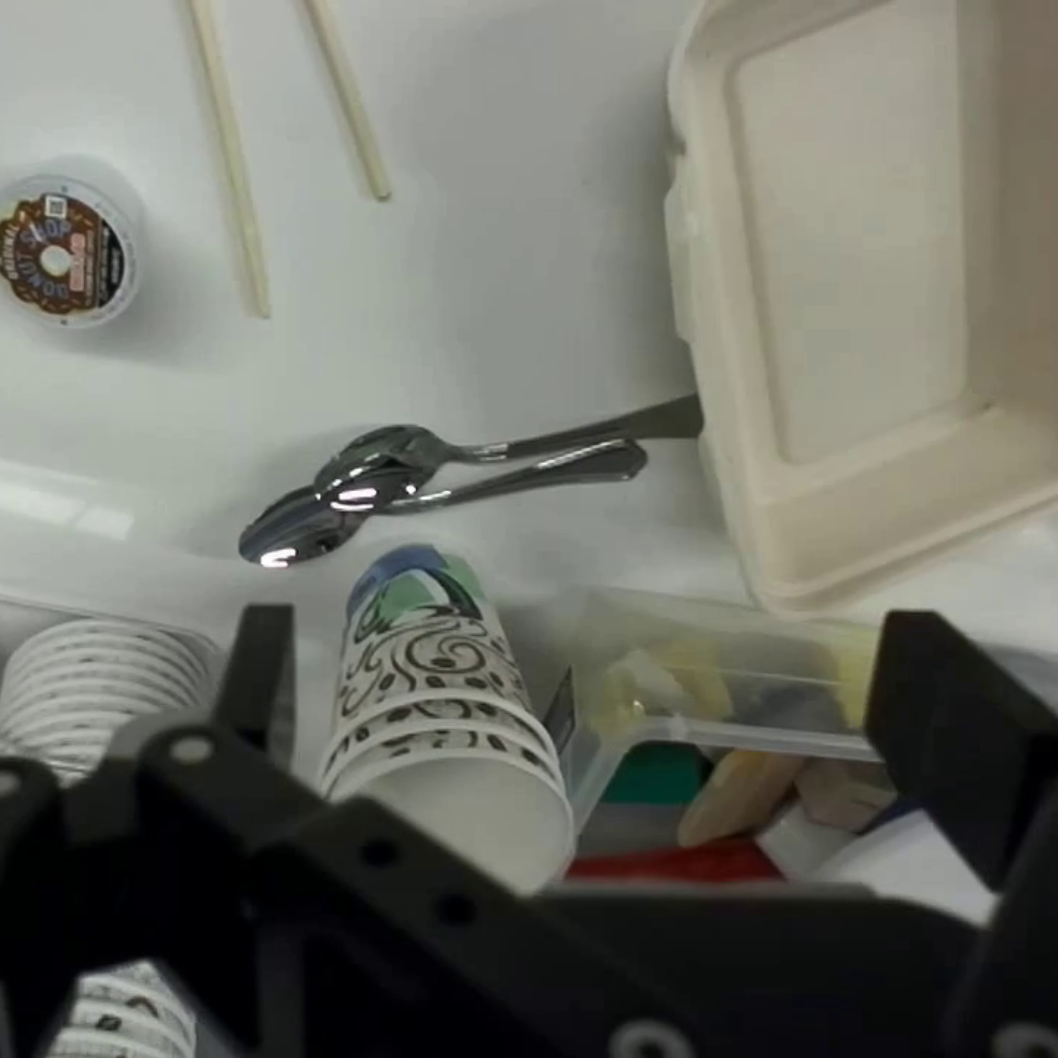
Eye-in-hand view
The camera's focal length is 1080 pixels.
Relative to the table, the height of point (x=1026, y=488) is 33 mm.
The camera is 374 mm above the table.
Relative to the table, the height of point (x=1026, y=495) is 36 mm.
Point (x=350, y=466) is 19 mm above the table.
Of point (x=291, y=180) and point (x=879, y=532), point (x=291, y=180) is lower.
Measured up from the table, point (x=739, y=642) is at 28 mm.
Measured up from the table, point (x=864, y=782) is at 36 mm.
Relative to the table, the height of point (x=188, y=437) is 0 mm.
